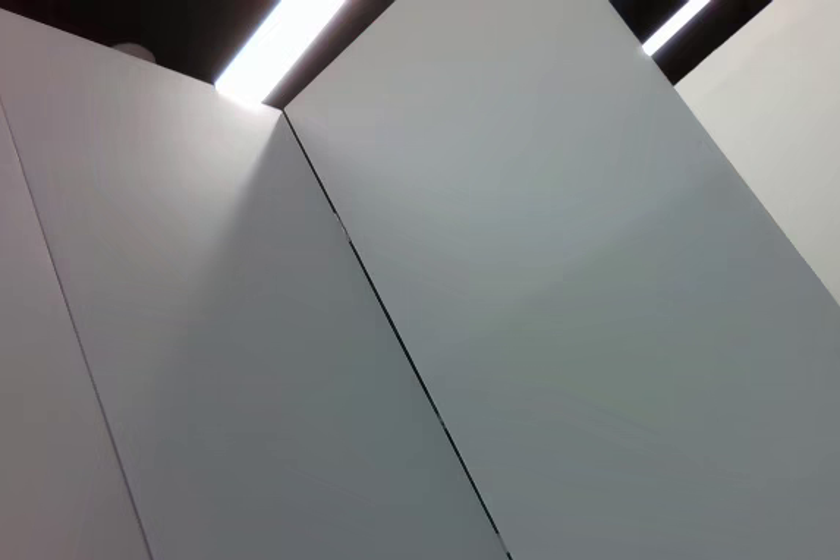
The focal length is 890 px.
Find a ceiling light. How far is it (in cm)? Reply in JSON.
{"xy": [274, 47], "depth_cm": 313.7}
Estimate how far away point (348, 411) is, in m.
0.872
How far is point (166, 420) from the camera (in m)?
0.696
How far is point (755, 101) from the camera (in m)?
2.888
